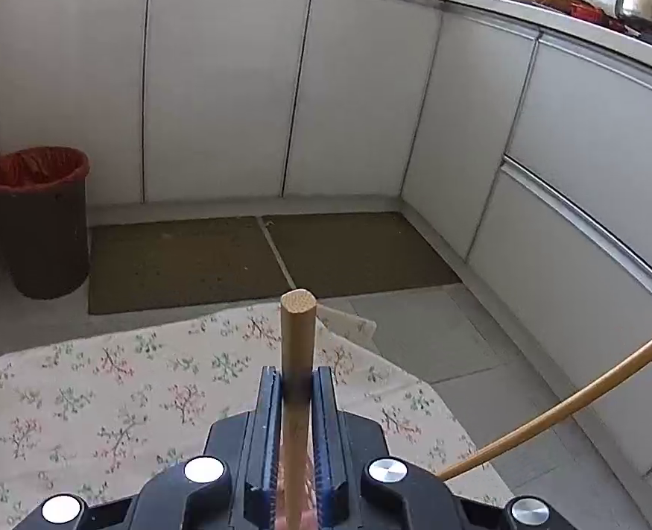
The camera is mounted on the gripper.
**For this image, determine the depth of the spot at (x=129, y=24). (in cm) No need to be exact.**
90cm

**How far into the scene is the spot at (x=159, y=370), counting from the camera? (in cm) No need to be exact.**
53cm

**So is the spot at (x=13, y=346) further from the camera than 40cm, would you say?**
yep

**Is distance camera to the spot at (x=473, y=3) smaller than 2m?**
yep

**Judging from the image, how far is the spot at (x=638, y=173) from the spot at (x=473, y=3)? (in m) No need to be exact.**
0.63m

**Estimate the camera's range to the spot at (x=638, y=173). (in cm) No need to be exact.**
70cm

